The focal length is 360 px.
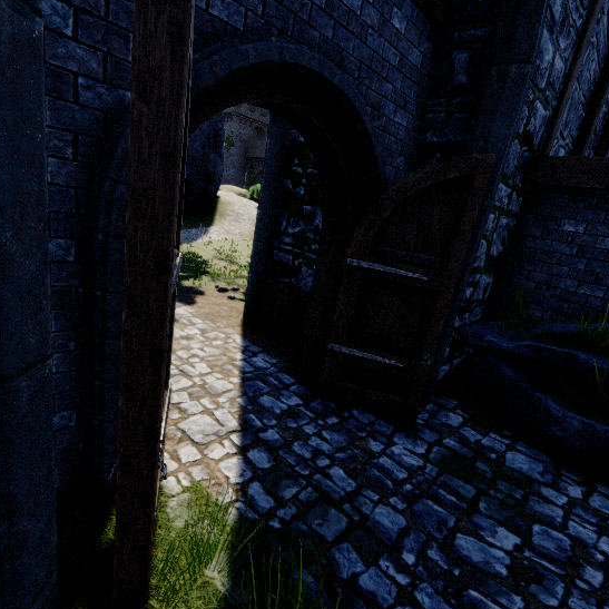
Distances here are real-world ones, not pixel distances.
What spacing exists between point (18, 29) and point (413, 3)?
457 centimetres

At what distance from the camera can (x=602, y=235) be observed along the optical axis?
587cm

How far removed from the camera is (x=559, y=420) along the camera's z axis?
4.60 meters

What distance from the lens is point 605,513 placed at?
3711 mm

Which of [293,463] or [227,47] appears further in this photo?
[293,463]

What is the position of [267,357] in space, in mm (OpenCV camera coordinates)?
(-665, 965, 6292)

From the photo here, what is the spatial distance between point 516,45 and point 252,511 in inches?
219

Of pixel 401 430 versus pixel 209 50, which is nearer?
pixel 209 50

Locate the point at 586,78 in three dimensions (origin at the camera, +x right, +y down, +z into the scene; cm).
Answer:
(506, -406, 673)

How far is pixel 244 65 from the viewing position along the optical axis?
8.86 feet

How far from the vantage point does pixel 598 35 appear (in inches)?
253

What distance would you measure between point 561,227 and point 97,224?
22.7 ft

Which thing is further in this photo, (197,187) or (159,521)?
(197,187)

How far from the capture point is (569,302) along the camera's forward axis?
620 centimetres

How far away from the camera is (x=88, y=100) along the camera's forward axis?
2.28 meters

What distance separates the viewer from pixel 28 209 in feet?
4.40

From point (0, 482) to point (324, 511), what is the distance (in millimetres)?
2614

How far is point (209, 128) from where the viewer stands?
25011 millimetres

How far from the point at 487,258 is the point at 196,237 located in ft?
55.0

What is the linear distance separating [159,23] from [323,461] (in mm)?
3898

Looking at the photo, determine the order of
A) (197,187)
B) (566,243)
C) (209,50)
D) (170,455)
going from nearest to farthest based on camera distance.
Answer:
(209,50) < (170,455) < (566,243) < (197,187)

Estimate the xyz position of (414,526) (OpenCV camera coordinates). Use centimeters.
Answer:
(102, 208, 332)

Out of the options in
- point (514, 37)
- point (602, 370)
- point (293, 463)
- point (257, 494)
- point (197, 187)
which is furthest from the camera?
point (197, 187)
